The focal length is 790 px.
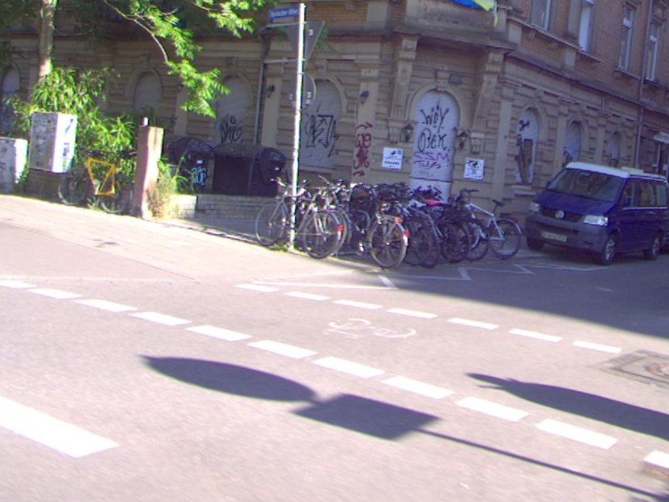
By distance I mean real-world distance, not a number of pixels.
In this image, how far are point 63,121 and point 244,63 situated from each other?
7.25 metres

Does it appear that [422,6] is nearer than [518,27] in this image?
Yes

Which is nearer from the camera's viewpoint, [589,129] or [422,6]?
[422,6]

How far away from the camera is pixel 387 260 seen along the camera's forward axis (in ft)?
42.5

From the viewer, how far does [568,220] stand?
15698 millimetres

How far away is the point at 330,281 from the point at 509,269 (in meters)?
4.45

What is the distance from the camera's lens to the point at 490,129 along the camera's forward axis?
1870 centimetres

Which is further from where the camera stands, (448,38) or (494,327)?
(448,38)

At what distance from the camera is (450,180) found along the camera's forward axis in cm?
1903

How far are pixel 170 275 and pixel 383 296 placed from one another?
8.40 feet

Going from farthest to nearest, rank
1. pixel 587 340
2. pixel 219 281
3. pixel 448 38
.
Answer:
pixel 448 38 → pixel 219 281 → pixel 587 340

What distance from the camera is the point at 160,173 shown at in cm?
1487

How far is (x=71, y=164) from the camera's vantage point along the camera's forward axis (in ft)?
50.9

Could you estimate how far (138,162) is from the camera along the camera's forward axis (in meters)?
14.5

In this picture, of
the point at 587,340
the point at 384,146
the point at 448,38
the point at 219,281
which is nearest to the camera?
the point at 587,340

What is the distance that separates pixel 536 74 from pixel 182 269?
12399 mm

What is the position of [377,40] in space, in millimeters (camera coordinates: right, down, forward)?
(995, -4688, 18265)

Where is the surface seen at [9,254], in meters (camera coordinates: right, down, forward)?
(-3.84, 0.01, 10.43)

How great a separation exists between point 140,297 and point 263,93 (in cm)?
1351

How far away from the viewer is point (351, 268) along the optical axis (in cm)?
1195

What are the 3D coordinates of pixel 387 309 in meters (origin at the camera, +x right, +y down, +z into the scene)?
(0.59, 0.61, 8.71)

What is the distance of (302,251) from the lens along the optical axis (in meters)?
12.9

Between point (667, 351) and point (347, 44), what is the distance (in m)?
13.0
